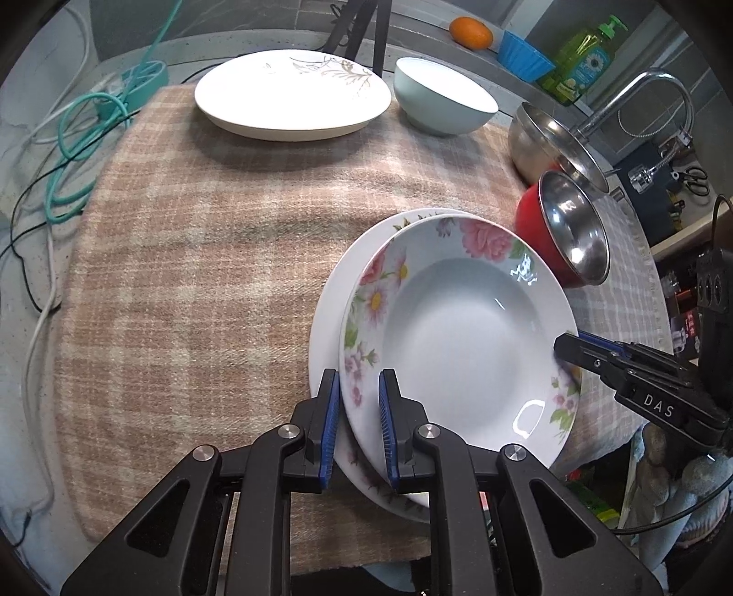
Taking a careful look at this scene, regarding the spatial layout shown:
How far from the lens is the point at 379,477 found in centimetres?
11.8

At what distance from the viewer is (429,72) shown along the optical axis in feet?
0.675

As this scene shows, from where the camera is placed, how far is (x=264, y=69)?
0.214m

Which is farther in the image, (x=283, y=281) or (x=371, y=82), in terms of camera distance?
(x=371, y=82)

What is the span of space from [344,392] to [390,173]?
0.561 ft

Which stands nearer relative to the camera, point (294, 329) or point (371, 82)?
point (294, 329)

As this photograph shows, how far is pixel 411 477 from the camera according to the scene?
65 mm

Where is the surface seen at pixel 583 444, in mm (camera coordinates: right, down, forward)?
(226, 143, 192)

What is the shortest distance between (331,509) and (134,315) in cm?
16.8

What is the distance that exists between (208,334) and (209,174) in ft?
0.387

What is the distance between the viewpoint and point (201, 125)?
7.14 inches

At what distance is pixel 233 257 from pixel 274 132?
0.091 m

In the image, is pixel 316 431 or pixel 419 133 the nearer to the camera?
pixel 316 431

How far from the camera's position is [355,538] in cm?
13.0

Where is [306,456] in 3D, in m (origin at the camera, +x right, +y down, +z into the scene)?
(-0.016, 0.044, 0.072)

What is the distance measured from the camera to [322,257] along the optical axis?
177 mm

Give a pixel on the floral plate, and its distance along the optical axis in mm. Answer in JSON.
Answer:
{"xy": [463, 339], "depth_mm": 173}

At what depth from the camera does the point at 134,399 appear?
0.120 meters
